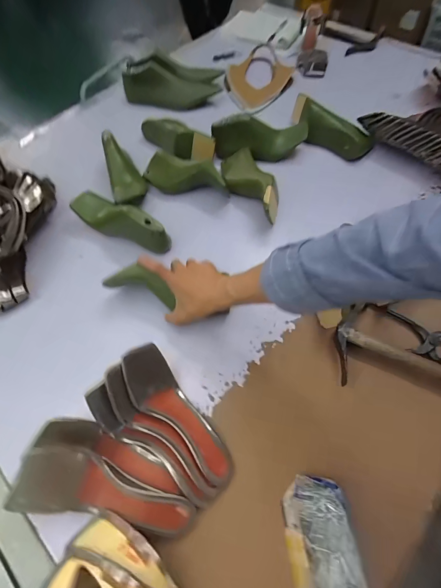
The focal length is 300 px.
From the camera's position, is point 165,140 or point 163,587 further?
point 165,140

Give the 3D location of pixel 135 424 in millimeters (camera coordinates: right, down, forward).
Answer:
(-117, 180, 415)

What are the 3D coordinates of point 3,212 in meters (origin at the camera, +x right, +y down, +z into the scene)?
(-0.399, -0.150, 0.555)

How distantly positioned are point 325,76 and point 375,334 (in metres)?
0.757

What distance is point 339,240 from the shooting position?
28.0 cm

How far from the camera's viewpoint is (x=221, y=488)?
0.394 metres

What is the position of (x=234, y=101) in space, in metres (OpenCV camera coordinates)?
(0.038, -0.524, 0.821)

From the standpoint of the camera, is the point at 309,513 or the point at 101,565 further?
the point at 309,513

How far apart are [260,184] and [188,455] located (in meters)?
0.496

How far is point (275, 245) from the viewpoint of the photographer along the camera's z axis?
2.257ft

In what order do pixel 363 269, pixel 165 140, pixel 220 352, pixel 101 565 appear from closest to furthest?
pixel 363 269, pixel 101 565, pixel 220 352, pixel 165 140

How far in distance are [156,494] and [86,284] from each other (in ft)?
1.320

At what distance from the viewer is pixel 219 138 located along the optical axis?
0.705 metres

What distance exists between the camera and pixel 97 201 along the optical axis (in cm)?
63.0

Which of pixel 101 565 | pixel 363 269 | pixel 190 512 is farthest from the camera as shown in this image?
pixel 190 512

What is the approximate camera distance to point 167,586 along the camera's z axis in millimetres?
336

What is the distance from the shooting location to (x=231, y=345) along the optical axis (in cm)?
49.9

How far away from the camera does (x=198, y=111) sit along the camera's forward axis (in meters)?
0.854

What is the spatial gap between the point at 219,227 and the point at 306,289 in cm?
38.4

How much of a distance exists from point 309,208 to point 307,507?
578 millimetres

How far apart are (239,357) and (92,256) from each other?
0.353 metres

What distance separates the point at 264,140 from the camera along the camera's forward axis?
26.98 inches

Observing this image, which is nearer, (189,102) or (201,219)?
(201,219)
